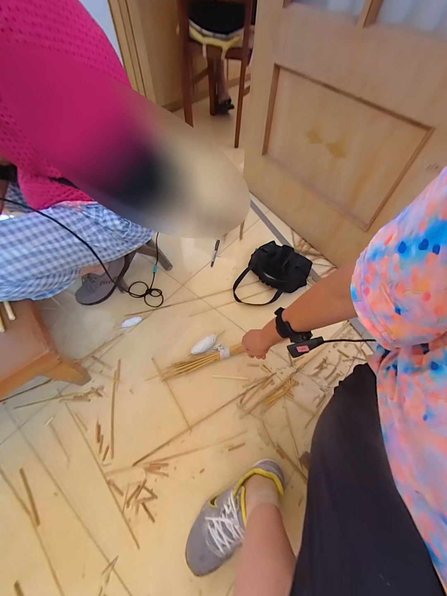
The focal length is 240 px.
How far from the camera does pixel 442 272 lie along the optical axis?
170mm

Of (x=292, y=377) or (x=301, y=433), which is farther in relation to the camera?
(x=292, y=377)

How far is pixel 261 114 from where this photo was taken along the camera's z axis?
3.018 feet

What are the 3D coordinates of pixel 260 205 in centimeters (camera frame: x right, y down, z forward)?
(17.1, -42.5, 111.3)

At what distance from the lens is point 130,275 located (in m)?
0.871

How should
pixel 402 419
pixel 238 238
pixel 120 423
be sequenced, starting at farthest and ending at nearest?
pixel 238 238, pixel 120 423, pixel 402 419

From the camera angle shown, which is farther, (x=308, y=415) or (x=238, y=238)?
(x=238, y=238)

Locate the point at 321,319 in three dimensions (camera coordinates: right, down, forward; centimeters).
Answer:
(17.2, 3.7, 42.3)

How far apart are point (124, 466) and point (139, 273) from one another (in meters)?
0.577

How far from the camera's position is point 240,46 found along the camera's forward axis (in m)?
1.050

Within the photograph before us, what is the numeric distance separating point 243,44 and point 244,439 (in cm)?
150.6

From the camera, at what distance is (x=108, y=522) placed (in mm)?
517

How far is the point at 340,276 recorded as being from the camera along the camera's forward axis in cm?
35.3

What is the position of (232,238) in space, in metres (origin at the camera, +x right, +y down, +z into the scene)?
(0.038, -0.246, 0.992)

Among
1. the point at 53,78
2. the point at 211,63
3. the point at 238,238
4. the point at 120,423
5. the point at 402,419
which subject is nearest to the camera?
the point at 402,419

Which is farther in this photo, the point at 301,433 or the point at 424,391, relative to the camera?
the point at 301,433

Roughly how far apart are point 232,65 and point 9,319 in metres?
1.591

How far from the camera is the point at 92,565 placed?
48.3cm

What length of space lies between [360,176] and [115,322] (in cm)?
86.7

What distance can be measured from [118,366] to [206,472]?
0.361m

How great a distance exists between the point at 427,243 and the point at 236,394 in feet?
1.913

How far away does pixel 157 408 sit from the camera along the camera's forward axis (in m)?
0.640

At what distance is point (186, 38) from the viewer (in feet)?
3.671
